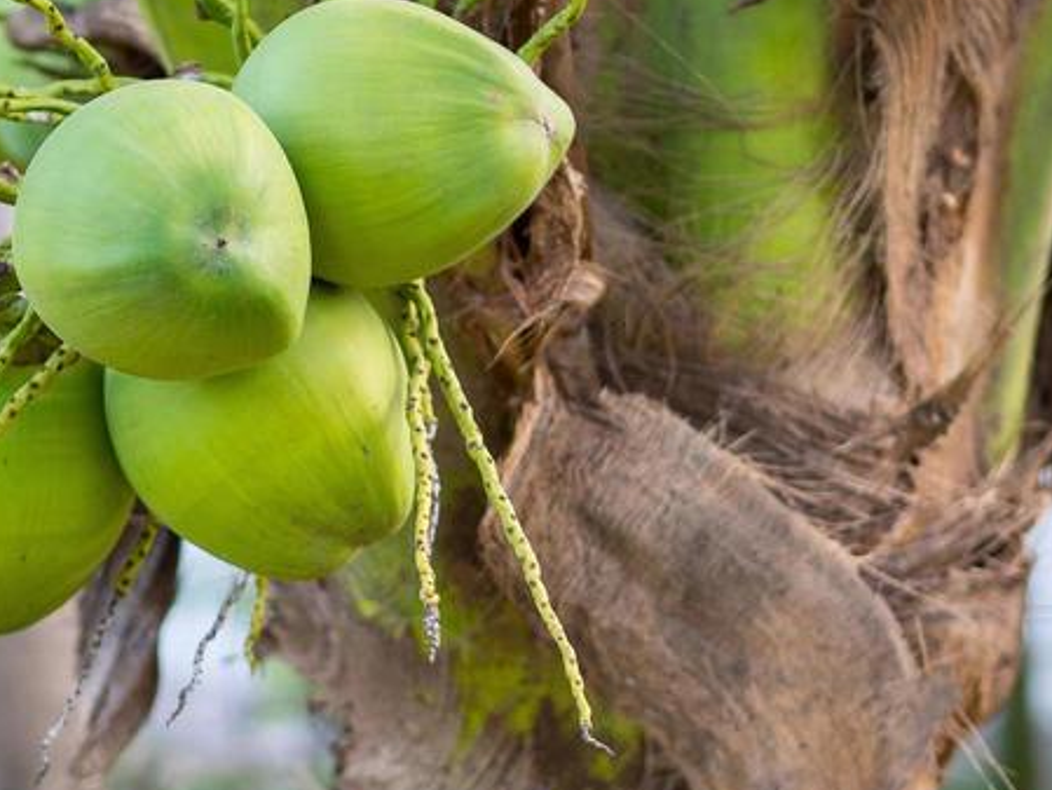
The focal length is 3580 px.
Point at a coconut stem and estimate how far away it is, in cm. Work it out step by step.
Position in the image: (502, 509)
Endpoints: (413, 284), (605, 753)
Apparent size = √((605 − 413)² + (753 − 284)²) = 507 px
Physical size ≈ 31.5 cm
Distance from the camera = focal length × physical size / apparent size = 3580 × 31.5 / 507 = 222.4 cm
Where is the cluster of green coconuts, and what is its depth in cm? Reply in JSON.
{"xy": [205, 268], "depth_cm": 203.1}
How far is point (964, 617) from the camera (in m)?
2.82
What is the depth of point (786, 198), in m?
2.78
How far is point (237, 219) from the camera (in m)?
2.04
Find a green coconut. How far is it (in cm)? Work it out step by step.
Position in the image: (401, 134)
Endpoints: (256, 48), (526, 205)
Apparent size = √((526 − 256)² + (205 − 48)²) = 312 px
Physical size ≈ 18.6 cm
Distance from the camera = focal length × physical size / apparent size = 3580 × 18.6 / 312 = 213.4 cm
